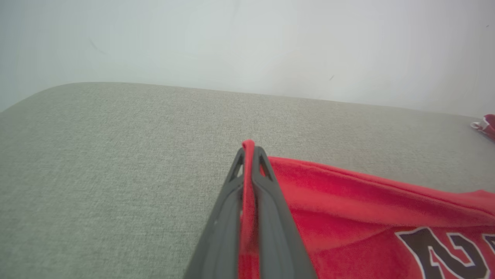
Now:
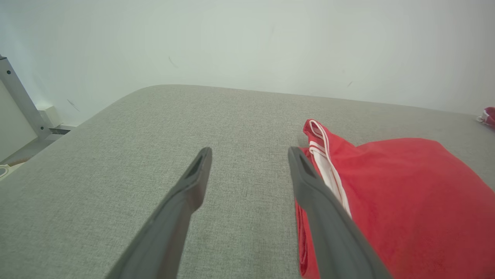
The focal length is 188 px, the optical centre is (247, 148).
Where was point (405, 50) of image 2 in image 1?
[395, 43]
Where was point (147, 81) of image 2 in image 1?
[62, 72]
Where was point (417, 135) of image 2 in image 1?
[436, 170]
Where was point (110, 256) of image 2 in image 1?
out of view
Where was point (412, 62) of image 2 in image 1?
[400, 57]
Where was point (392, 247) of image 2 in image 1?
out of view
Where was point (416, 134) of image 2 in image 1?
[435, 168]
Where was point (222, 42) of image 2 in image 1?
[168, 17]
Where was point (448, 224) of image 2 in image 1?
out of view
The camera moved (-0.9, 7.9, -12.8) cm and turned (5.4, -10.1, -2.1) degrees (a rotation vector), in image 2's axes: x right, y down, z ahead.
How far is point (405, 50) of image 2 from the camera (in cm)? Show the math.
Match in image 1: (395, 43)
Lens distortion: too large to triangulate
Estimated depth ≈ 52.9 cm
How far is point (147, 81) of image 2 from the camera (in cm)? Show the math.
Match in image 1: (62, 72)
Lens distortion: too large to triangulate
Estimated depth ≈ 64.2 cm
